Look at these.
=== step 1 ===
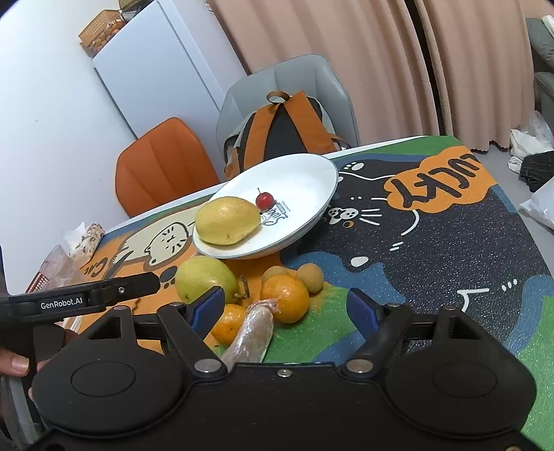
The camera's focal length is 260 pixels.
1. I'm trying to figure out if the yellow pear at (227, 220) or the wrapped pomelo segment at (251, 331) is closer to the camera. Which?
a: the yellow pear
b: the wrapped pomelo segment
b
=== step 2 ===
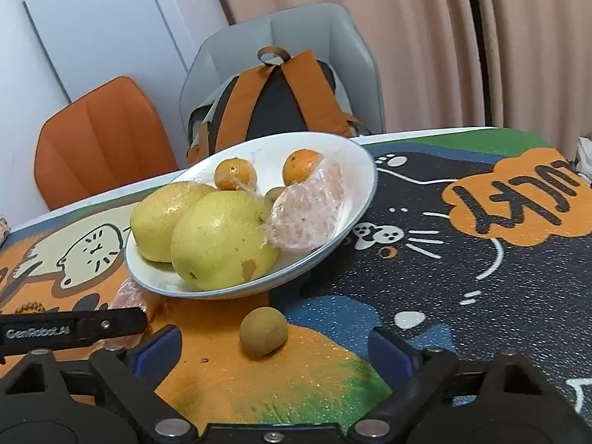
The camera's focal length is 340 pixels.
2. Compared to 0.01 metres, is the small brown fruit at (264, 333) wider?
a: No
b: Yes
b
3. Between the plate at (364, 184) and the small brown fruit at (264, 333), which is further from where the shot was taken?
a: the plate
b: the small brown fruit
a
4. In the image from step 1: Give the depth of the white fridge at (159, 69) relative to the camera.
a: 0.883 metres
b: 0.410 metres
a
